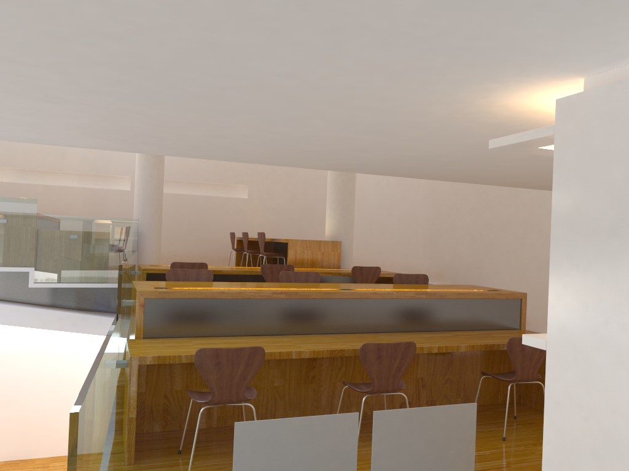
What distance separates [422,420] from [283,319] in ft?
6.34

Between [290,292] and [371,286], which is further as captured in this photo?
[371,286]

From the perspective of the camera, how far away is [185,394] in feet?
11.8

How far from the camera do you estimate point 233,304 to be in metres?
3.77

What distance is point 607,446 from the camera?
720 millimetres

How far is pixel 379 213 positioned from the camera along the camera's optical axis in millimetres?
10285

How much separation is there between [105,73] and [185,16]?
1.01 feet

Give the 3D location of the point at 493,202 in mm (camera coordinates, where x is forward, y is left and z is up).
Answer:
(7261, -2387, 438)

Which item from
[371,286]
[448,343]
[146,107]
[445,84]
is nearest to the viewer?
[445,84]

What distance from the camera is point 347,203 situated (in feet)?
26.2

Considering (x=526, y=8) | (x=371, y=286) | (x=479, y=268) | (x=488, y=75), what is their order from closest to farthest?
1. (x=526, y=8)
2. (x=488, y=75)
3. (x=371, y=286)
4. (x=479, y=268)

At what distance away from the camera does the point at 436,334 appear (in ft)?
13.8

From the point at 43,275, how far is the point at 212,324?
11.0ft

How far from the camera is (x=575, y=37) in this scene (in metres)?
0.66

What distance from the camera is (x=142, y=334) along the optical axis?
11.6 feet

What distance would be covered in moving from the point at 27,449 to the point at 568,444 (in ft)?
35.1

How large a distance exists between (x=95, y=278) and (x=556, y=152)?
6267mm

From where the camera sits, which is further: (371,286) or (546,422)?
(371,286)

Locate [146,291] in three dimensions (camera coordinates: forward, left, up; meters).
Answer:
(3.55, 1.10, -0.37)

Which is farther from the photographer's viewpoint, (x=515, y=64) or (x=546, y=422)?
(x=546, y=422)

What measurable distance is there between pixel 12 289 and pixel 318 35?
6.55m

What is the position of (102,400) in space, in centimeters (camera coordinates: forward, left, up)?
(241, 94, -73)

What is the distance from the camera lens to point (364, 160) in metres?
1.71
